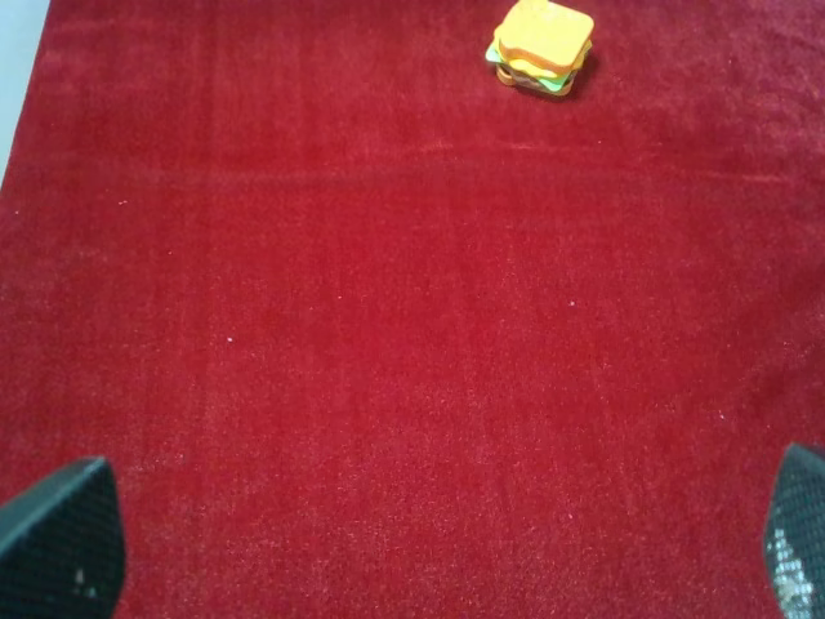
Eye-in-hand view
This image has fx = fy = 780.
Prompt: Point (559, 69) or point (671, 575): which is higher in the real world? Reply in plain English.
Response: It's point (559, 69).

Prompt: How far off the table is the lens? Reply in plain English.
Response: It's 34.4 centimeters up.

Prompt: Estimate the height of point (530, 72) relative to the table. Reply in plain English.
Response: It's 1.6 centimeters up.

